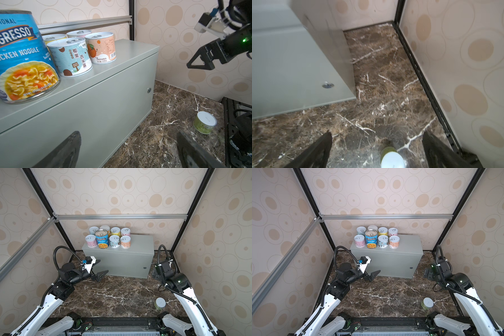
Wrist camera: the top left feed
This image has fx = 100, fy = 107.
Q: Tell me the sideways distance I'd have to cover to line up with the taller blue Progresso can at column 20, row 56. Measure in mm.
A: 143 millimeters left
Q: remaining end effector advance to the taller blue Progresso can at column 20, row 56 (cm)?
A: 6.9 centimeters
